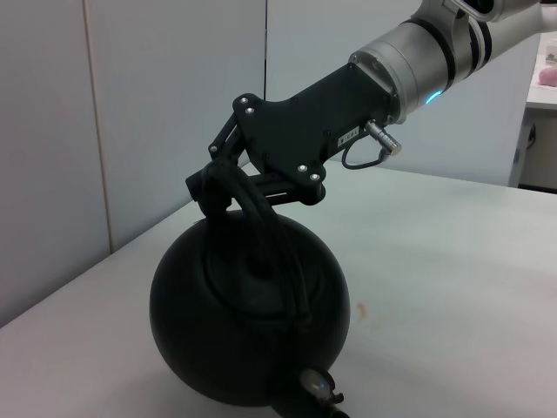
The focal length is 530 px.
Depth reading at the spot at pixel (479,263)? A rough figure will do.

around 581 millimetres

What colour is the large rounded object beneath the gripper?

The large rounded object is black.

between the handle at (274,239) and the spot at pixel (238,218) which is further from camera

the spot at pixel (238,218)

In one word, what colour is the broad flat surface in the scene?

White

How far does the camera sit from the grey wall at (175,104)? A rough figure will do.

around 650 millimetres

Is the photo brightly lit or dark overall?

The photo is brightly lit overall.

